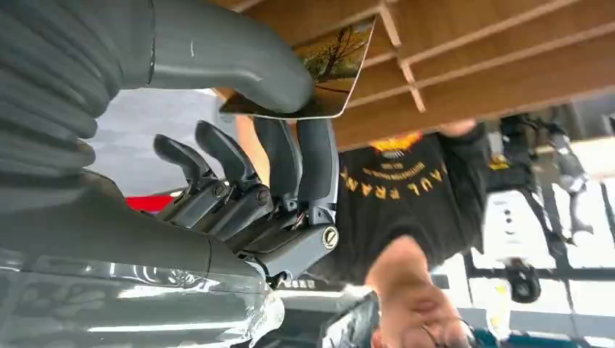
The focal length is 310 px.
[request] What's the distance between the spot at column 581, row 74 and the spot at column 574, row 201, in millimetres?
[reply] About 1778 mm, straight-line.
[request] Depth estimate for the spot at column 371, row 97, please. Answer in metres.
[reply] That's 0.173 m.
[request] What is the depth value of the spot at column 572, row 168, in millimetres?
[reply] About 1514 mm.
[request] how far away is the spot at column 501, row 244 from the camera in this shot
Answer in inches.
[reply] About 61.4 in from the camera.
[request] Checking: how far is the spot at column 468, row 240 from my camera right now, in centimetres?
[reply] 76.0 cm from the camera.
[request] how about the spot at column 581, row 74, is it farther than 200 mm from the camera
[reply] no
